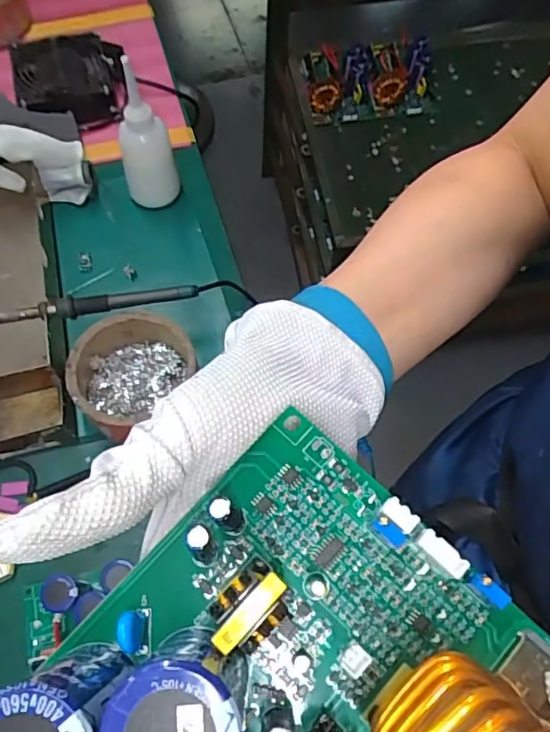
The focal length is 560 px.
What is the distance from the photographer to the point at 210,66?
2064 millimetres

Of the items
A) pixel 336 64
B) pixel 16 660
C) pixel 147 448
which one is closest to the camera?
pixel 147 448

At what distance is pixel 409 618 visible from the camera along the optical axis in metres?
0.163

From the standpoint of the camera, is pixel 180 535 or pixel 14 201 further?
pixel 14 201

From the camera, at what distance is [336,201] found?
1131 millimetres

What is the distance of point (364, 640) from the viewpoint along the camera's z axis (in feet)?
0.530

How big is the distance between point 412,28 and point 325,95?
29.7 cm

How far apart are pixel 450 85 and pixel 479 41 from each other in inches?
5.60

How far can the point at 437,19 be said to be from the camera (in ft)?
4.257

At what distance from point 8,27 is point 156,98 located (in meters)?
0.253

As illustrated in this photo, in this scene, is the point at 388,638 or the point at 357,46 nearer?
the point at 388,638

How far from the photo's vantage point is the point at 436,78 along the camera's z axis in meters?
1.286

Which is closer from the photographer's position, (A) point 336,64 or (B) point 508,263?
(B) point 508,263

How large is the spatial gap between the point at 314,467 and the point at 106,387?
1.422 feet

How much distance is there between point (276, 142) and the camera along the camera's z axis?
1.451 metres

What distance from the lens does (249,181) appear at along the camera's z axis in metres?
1.794

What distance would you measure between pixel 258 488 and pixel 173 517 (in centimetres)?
2.8

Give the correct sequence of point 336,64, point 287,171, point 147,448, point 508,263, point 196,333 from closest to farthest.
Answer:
point 147,448, point 508,263, point 196,333, point 336,64, point 287,171

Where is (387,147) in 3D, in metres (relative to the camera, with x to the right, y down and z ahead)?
(0.233, -0.454, 1.204)

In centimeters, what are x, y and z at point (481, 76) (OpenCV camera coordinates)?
(46.9, -65.7, 133.6)

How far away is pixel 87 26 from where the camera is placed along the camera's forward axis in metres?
0.858

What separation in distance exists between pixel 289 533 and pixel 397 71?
1297 millimetres

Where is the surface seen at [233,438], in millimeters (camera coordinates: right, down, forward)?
(-13, 22, 170)
